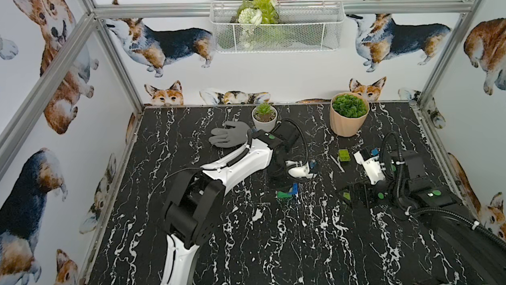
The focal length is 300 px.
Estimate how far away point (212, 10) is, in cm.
92.7
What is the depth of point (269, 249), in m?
0.871
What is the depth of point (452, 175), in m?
1.075
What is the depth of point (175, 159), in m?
1.080
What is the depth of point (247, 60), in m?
1.139
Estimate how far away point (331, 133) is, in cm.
114.5
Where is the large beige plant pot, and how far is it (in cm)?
(349, 110), 106.7 cm
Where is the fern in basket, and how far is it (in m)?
(259, 16), 0.834 m
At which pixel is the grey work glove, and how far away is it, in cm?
(228, 137), 109.7 cm
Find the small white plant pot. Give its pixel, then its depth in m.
(264, 116), 1.095 m
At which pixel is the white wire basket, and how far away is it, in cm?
(303, 24), 85.9 cm
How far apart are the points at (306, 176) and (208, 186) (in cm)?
38.3
